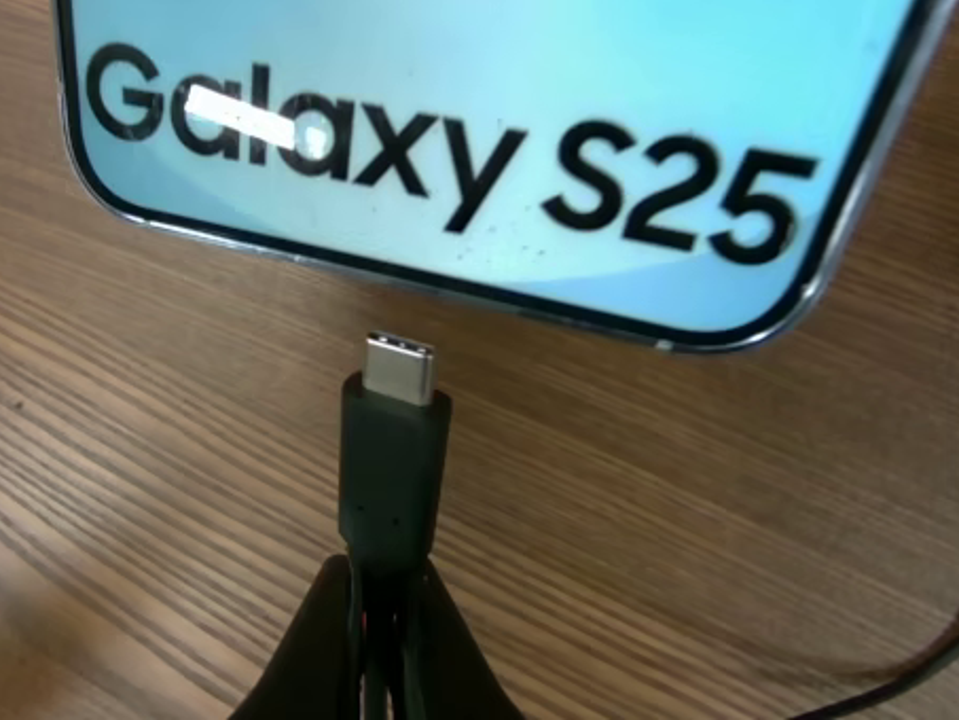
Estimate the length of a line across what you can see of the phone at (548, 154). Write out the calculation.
Actual size ≈ 7.0 cm
Endpoints: (70, 154), (883, 154)
Apparent size = 883 - 70 = 813 px
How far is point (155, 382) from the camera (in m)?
0.292
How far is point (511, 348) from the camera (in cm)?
25.2
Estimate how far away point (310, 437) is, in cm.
27.3
